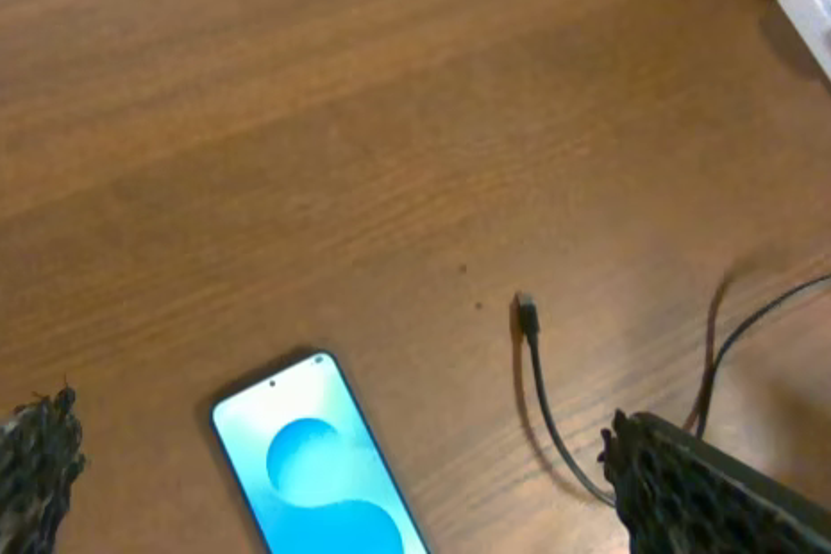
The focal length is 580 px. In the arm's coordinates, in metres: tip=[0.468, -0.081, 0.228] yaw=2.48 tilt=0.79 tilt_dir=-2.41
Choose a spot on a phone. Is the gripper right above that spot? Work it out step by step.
Phone: at (310, 467)
Where the gripper would land: (270, 429)
Offset right in the image ≈ 0.022 m
Offset up in the image ≈ -0.018 m
Image right, in the arm's axes = (cos(yaw), sin(yaw)) = (cos(2.48), sin(2.48)) = (-0.789, 0.614)
Image up, in the arm's axes = (-sin(yaw), cos(yaw)) = (-0.614, -0.789)
Move = offset right * image right + offset up * image up = 0.022 * (-0.789, 0.614) + (-0.018) * (-0.614, -0.789) = (-0.006, 0.028) m
Goal = tip + move = (0.468, -0.081) + (-0.006, 0.028) = (0.462, -0.053) m
Length of the move = sqrt((-0.006)^2 + 0.028^2) = 0.029 m
Lined up (within 0.02 m)? 0.029 >= 0.02, so no
